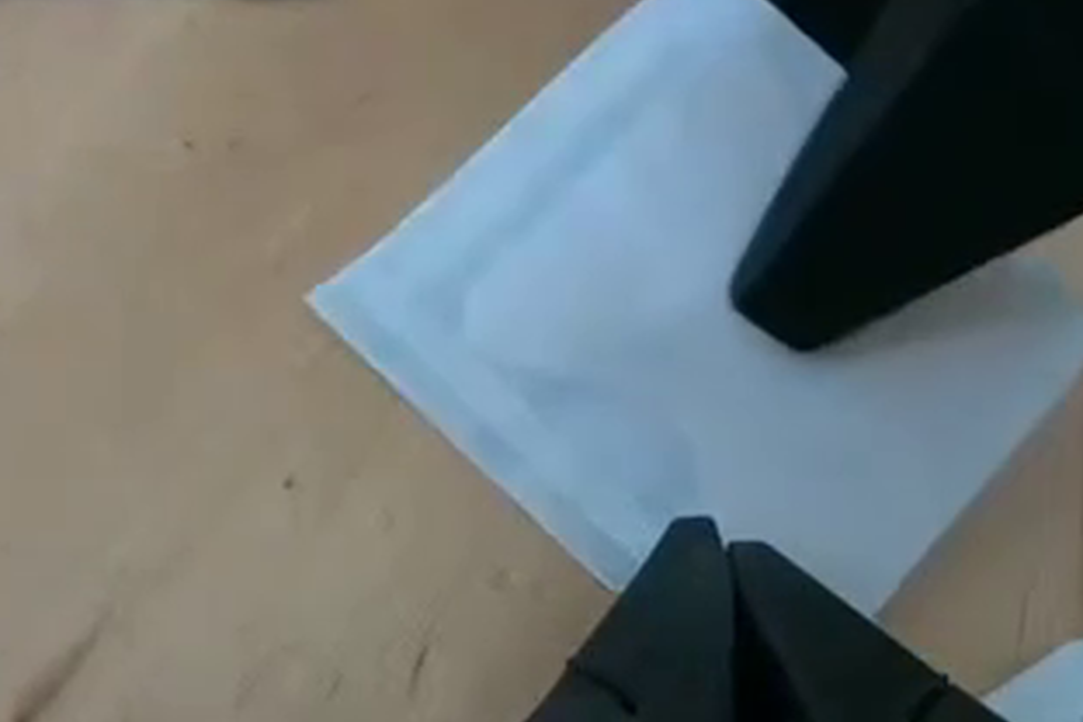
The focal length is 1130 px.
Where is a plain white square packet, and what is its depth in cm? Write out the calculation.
Location: (706, 328)
Edge pixels: (507, 125), (942, 534)
Apparent size = sqrt((942 - 507)^2 + (534 - 125)^2) = 597 px
Physical size: about 6.9 cm
Depth = focal length * physical size / apparent size = 1130 * 6.9 / 597 = 13.1 cm
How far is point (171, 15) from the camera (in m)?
0.126
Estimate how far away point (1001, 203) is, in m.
0.111
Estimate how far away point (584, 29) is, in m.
0.146
